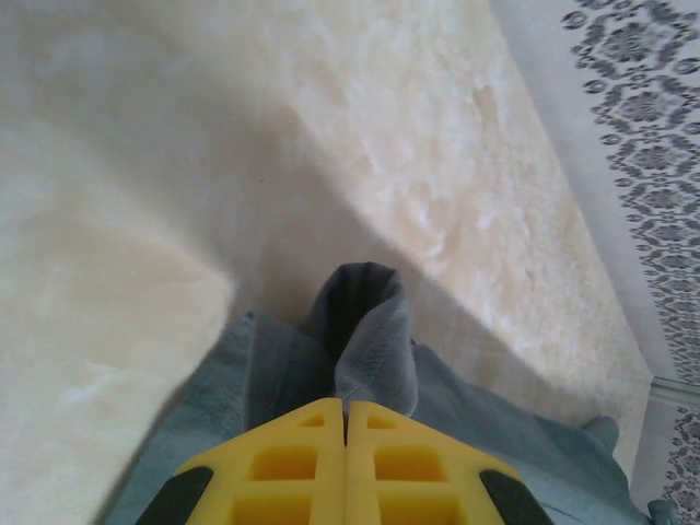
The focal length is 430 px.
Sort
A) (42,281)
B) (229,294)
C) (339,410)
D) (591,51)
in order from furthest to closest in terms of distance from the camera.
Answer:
1. (591,51)
2. (229,294)
3. (42,281)
4. (339,410)

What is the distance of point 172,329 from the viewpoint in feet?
0.514

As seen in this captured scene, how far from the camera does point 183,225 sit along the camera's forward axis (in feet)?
0.512

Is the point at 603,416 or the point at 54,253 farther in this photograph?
the point at 603,416

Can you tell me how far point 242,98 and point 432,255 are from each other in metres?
0.148

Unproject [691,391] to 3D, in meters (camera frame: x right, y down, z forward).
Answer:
(0.628, 0.225, 0.765)

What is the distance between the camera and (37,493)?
13.1 centimetres

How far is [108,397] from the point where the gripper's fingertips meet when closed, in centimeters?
9.4

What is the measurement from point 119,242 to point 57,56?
5.7 cm

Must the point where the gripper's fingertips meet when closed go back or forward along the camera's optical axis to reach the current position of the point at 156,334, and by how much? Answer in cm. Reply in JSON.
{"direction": "forward", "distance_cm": 5.9}

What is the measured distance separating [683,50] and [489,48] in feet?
0.400

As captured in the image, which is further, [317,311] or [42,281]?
[317,311]

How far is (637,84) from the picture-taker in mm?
309

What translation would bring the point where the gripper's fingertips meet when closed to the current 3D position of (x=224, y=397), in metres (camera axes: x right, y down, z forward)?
(-0.046, 0.017, 0.072)

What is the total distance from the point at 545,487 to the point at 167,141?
31.6 cm

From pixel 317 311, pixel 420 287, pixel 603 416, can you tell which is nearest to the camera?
pixel 317 311

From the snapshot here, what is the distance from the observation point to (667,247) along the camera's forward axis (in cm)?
45.8

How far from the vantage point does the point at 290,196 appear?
18.8 cm

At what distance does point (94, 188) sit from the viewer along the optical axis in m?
0.135

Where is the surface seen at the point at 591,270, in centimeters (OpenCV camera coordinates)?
(28.0, 0.5, 48.2)

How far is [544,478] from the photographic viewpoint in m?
0.294

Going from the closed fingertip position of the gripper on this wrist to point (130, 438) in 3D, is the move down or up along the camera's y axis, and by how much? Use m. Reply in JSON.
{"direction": "down", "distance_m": 0.026}

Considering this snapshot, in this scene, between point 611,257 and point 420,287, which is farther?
point 611,257

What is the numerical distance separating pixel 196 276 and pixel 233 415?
56 mm

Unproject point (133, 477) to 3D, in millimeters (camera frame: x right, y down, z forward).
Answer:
(-73, 74, 149)

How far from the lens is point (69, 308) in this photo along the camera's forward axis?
133 mm

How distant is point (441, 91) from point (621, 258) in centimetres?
38.1
